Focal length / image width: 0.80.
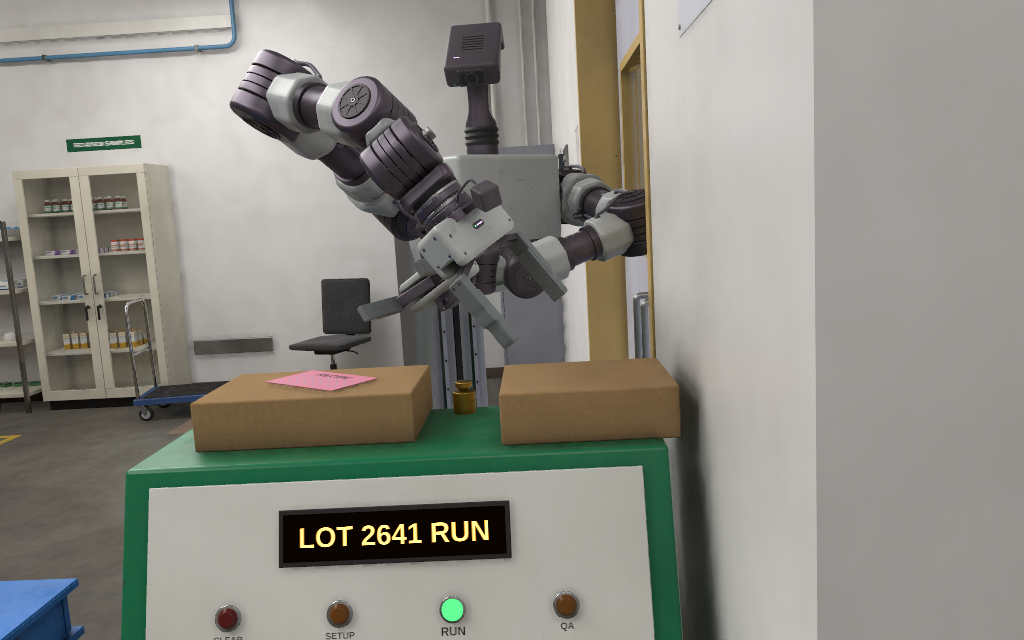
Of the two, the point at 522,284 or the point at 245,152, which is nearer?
the point at 522,284

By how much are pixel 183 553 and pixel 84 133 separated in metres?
6.605

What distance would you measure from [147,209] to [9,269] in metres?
1.162

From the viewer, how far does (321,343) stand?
5978 mm

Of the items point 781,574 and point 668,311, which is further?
point 668,311

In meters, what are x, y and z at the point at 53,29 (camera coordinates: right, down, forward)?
(-3.547, -2.247, 6.342)

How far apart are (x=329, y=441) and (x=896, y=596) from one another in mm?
625

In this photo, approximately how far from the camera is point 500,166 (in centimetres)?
149.9

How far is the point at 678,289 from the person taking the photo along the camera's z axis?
1.008 meters

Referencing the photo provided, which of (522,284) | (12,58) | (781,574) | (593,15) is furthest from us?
(12,58)

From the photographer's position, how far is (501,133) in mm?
6409

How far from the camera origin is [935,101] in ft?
1.619

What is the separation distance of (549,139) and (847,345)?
238.62 inches

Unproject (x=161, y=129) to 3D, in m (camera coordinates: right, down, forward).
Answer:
(-2.768, -1.504, 6.474)

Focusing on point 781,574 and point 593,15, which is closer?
point 781,574

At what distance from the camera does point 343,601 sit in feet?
2.851

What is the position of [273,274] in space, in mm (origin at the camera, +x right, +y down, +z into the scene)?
(-1923, -367, 6609)

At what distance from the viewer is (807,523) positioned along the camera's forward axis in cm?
55.0

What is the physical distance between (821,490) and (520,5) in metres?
6.233

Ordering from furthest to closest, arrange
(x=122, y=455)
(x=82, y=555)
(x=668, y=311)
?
(x=122, y=455), (x=82, y=555), (x=668, y=311)

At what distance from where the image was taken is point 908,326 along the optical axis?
51.2 centimetres

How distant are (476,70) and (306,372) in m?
0.670

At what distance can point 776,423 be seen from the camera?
0.612 meters
